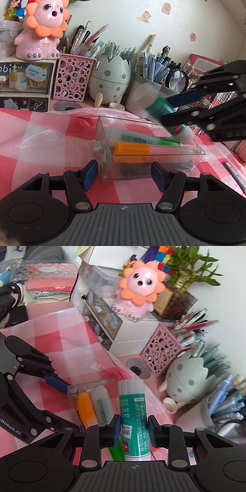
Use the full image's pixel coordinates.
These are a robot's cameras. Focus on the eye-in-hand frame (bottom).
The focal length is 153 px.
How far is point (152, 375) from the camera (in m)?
0.35
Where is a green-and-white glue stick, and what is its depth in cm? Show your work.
Position in the image: (133, 412)
Opposite edges: (121, 421), (146, 419)
Apparent size = √((146 − 121)² + (421 − 419)²) = 25 px
Physical size ≈ 2.2 cm
Depth = focal length × physical size / apparent size = 153 × 2.2 / 25 = 13.5 cm
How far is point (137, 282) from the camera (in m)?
0.20
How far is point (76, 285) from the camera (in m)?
0.34
